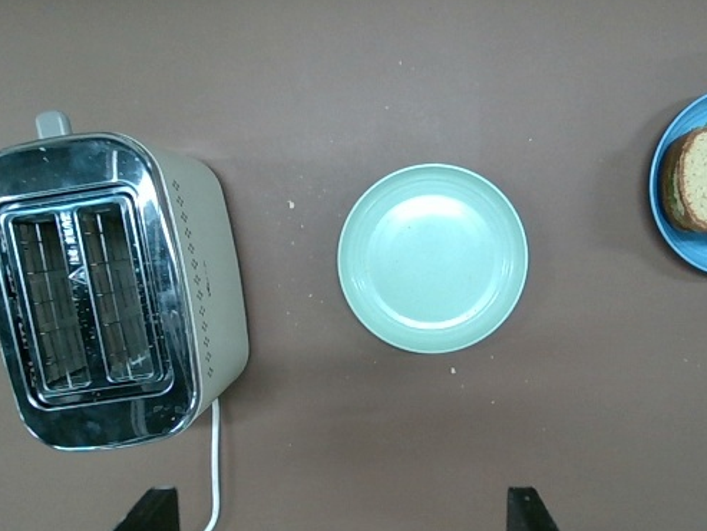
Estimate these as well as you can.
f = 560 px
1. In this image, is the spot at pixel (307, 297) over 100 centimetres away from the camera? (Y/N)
N
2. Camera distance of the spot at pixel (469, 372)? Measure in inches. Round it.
Around 24 inches
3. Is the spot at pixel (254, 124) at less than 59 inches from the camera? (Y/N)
Y
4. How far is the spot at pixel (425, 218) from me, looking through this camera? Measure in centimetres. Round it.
Around 59 centimetres
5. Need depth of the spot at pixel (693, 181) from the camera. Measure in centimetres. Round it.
Around 52 centimetres
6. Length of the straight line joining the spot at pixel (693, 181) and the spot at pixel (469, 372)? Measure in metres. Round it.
Around 0.30 metres
